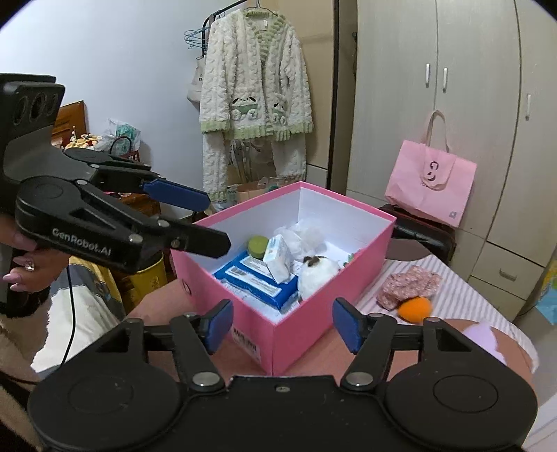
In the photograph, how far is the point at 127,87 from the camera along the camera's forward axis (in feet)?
3.506

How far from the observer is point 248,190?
140.3 cm

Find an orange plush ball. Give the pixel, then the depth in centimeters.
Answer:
[414,308], 33.5 centimeters

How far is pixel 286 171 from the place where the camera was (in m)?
1.390

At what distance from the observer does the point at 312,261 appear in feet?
1.145

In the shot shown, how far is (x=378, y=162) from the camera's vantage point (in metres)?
1.031

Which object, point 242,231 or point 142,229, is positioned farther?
point 242,231

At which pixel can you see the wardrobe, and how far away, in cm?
(453, 104), 71.4 cm

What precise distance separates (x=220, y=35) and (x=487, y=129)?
1118 millimetres

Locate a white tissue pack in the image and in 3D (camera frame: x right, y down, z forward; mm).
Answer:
(279, 257), at (-4, 16, 382)

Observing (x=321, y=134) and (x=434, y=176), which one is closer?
(x=434, y=176)

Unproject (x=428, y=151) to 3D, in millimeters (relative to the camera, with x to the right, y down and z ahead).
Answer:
(551, -358, 821)

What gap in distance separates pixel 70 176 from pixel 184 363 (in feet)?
0.467

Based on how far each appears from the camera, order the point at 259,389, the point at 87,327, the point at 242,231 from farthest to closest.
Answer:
the point at 87,327
the point at 242,231
the point at 259,389

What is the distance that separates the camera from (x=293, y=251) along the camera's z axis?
17.24 inches

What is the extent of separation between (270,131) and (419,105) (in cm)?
66.2

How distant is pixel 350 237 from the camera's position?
1.527ft

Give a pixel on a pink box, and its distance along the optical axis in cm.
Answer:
[313, 313], 26.8 cm

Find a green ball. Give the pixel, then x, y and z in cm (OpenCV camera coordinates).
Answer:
(258, 245), at (-3.9, -0.2, 42.9)

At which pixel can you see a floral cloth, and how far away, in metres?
(407,283), 0.330 metres

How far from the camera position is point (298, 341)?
273mm

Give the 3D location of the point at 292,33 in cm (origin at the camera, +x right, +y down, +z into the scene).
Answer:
(5.2, -102.2, 93.6)

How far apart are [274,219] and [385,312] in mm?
257
